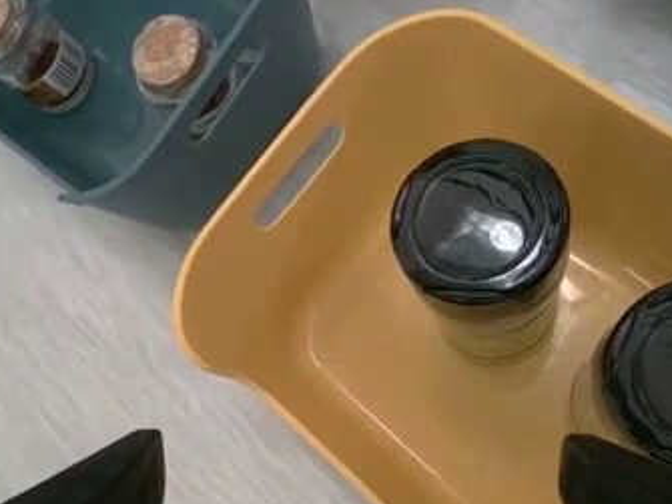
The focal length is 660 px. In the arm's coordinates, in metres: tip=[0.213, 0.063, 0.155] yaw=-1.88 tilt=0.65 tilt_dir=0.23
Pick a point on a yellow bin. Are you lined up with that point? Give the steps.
Yellow bin: pixel (317, 364)
Where the gripper would land if lowered vertically: (474, 463)
Offset right in the image ≈ -0.061 m
Offset up in the image ≈ 0.040 m
Image right, in the arm's axes = (cos(yaw), sin(yaw)) = (cos(-1.88), sin(-1.88)) = (-0.304, -0.953)
Image up, in the arm's axes = (-sin(yaw), cos(yaw)) = (0.953, -0.304)
Move = offset right × image right + offset up × image up = -0.061 × (-0.304, -0.953) + 0.040 × (0.953, -0.304) = (0.057, 0.046) m
Target = tip + move = (0.213, 0.063) + (0.057, 0.046) = (0.270, 0.109) m
Length of the move = √(0.057² + 0.046²) = 0.073 m
Lined up (within 0.02 m)? 0.073 ≥ 0.02, so no
